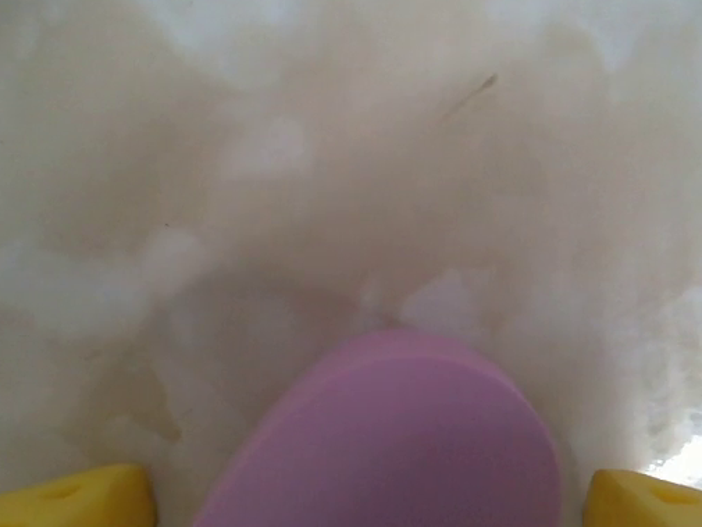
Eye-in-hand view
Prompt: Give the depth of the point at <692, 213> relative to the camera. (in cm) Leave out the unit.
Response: 8.8

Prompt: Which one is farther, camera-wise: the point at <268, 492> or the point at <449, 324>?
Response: point at <449, 324>

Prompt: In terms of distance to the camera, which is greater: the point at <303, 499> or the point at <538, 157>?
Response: point at <538, 157>

